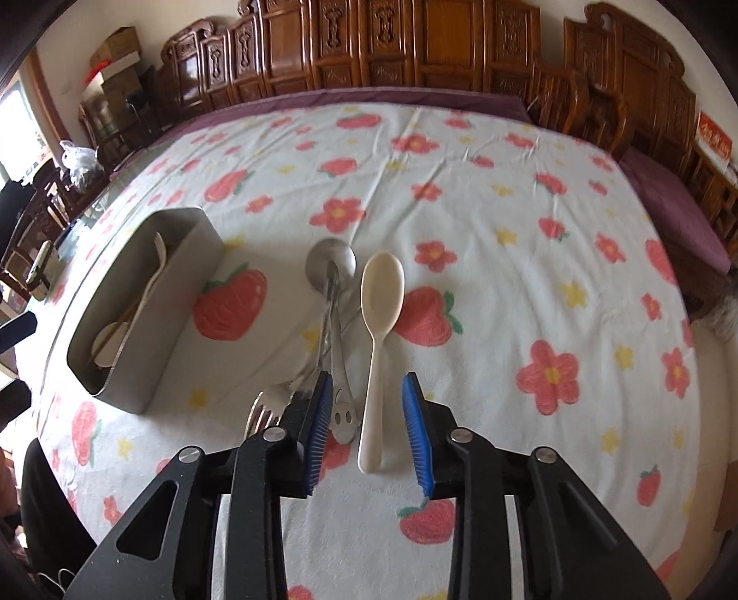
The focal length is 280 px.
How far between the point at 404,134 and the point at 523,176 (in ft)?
0.612

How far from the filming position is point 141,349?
177 mm

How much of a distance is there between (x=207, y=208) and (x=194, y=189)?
9.4 cm

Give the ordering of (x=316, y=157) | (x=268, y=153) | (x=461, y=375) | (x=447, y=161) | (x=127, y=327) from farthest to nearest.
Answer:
(x=268, y=153), (x=316, y=157), (x=447, y=161), (x=127, y=327), (x=461, y=375)

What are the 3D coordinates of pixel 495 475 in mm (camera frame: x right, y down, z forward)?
(33, 42, 59)

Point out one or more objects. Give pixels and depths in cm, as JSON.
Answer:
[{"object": "metal spoon", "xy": [331, 265], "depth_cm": 22.8}, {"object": "tray", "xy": [177, 259], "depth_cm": 20.3}]

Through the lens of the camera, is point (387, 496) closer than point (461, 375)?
Yes

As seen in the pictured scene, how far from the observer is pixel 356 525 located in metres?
0.138

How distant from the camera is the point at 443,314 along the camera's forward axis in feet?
0.675

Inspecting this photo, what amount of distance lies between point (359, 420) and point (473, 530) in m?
0.136

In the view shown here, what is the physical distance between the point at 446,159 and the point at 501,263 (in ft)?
0.586

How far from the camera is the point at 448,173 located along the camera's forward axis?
30.0 centimetres

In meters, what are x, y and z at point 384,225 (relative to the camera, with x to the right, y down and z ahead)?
(0.016, -0.082, 0.261)

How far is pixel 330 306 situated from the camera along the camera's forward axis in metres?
0.218

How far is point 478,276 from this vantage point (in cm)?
22.0

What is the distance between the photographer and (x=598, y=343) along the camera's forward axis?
0.575ft

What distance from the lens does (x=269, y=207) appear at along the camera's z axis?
0.301m

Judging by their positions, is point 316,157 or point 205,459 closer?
point 205,459
